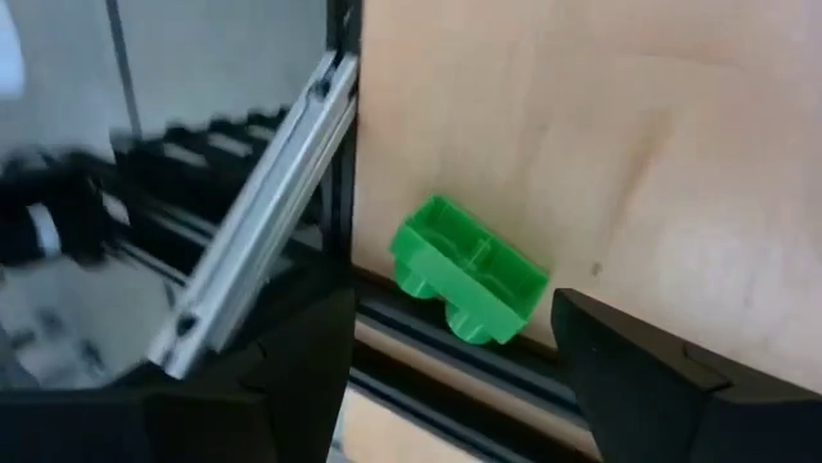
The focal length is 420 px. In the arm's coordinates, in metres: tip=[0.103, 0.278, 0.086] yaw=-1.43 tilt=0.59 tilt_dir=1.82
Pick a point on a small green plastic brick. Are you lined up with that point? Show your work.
Small green plastic brick: pixel (468, 273)
Spot straight below the gripper: (544, 214)
Gap right in the image: about -0.019 m
Gap up in the image: about -0.020 m
Image right, in the arm's axes = (cos(yaw), sin(yaw)) = (cos(-1.43), sin(-1.43)) = (0.140, -0.990)
Image up, in the arm's axes = (-sin(yaw), cos(yaw)) = (0.990, 0.140)
Move = gap right * image right + gap up * image up = -0.019 * (0.140, -0.990) + (-0.020) * (0.990, 0.140) = (-0.022, 0.016) m
Goal = tip + move = (0.103, 0.278) + (-0.022, 0.016) = (0.081, 0.294) m
Length of the move = sqrt((-0.022)^2 + 0.016^2) = 0.027 m
Lined up (within 0.02 m)? 0.027 >= 0.02, so no
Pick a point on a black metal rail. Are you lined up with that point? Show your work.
Black metal rail: pixel (424, 320)
Spot straight below the gripper: (544, 214)
Gap right in the image: about -0.046 m
Gap up in the image: about -0.059 m
Image right, in the arm's axes = (cos(yaw), sin(yaw)) = (cos(-1.43), sin(-1.43)) = (0.140, -0.990)
Image up, in the arm's axes = (-sin(yaw), cos(yaw)) = (0.990, 0.140)
Move = gap right * image right + gap up * image up = -0.046 * (0.140, -0.990) + (-0.059) * (0.990, 0.140) = (-0.065, 0.037) m
Goal = tip + move = (0.103, 0.278) + (-0.065, 0.037) = (0.038, 0.315) m
Length of the move = sqrt((-0.065)^2 + 0.037^2) = 0.075 m
Lined up (within 0.02 m)? 0.075 >= 0.02, so no
